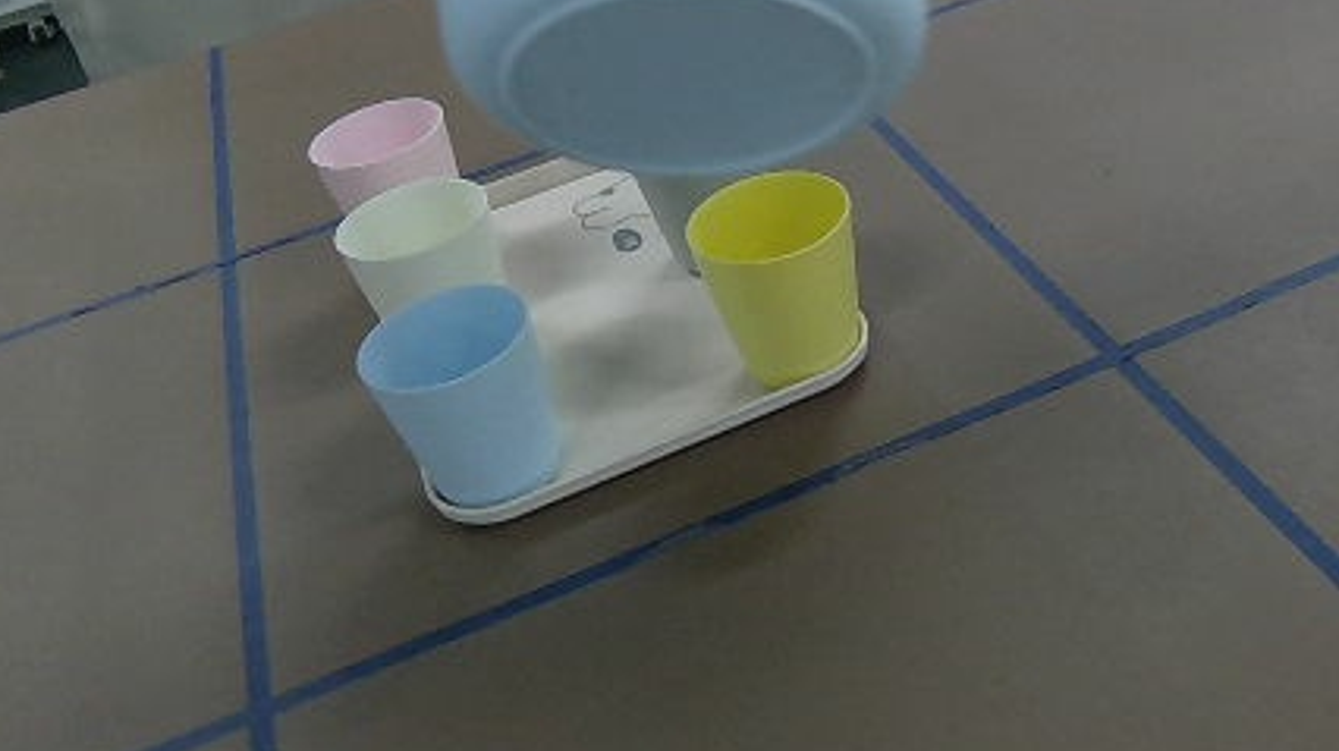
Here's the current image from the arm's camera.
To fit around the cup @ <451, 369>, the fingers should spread 6.8 centimeters.
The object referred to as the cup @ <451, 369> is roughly 9.8 centimeters long.
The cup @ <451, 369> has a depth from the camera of 67.1 centimeters.
